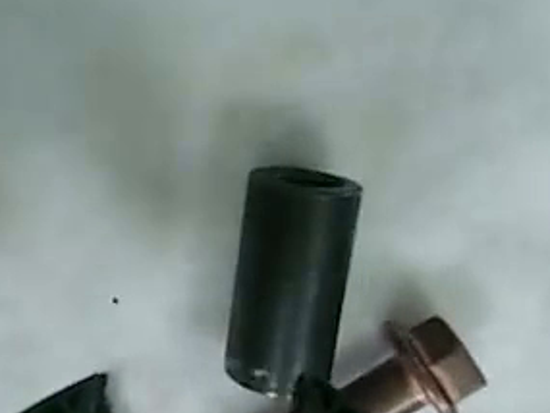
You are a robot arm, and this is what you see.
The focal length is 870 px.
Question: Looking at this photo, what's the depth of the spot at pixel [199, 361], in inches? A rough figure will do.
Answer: The estimated depth of the spot at pixel [199, 361] from the camera is 6 inches.

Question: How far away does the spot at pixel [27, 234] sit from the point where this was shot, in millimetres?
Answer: The estimated depth of the spot at pixel [27, 234] from the camera is 141 millimetres.

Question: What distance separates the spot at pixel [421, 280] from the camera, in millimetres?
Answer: The camera sees the spot at pixel [421, 280] at a depth of 162 millimetres.

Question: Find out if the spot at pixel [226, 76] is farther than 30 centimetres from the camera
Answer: nope

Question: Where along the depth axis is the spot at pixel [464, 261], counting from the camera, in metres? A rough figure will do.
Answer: The spot at pixel [464, 261] appears at a camera distance of 0.16 metres.

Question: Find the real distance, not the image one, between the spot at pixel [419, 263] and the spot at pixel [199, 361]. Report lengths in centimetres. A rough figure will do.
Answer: Between the spot at pixel [419, 263] and the spot at pixel [199, 361], the distance is 4 centimetres.

